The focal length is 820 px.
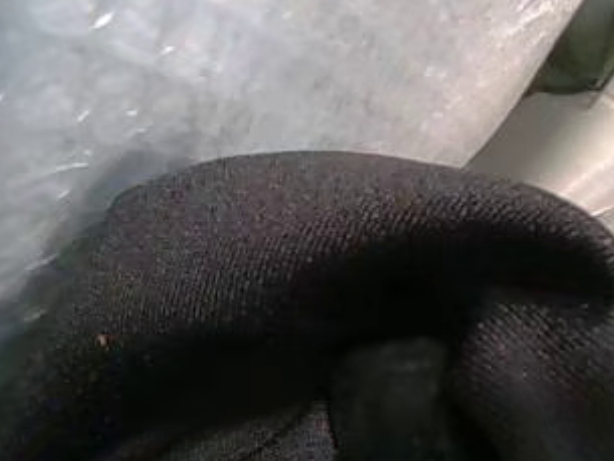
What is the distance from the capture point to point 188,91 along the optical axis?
0.097 m

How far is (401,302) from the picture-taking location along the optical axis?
0.078 metres

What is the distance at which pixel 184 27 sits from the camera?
8.9 centimetres

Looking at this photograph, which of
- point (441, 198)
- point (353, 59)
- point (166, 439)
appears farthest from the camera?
point (353, 59)

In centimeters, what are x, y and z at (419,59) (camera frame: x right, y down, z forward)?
(2.0, -3.1, 14.9)

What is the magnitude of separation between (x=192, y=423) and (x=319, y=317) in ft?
0.077

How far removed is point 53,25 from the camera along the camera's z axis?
0.076 m

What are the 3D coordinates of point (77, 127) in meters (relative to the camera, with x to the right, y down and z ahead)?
(-0.023, -0.010, 0.086)

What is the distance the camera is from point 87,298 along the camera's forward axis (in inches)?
3.46

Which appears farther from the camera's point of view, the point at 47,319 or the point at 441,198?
the point at 47,319

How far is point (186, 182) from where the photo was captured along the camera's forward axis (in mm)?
88

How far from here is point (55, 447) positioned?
9.8 centimetres

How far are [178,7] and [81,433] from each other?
1.92 inches

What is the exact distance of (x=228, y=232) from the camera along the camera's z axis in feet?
0.267

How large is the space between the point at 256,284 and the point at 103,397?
2.5cm

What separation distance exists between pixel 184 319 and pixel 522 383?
1.37 inches

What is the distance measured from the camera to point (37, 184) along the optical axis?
8.8cm

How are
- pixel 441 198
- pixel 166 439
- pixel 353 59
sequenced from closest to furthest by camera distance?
pixel 441 198
pixel 166 439
pixel 353 59

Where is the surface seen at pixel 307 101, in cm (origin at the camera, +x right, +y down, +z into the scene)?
(0.0, -1.9, 12.4)

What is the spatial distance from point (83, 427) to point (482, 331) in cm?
4.9

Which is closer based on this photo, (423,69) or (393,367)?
(393,367)

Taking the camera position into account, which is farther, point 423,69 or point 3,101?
point 423,69

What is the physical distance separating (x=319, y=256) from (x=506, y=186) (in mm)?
19
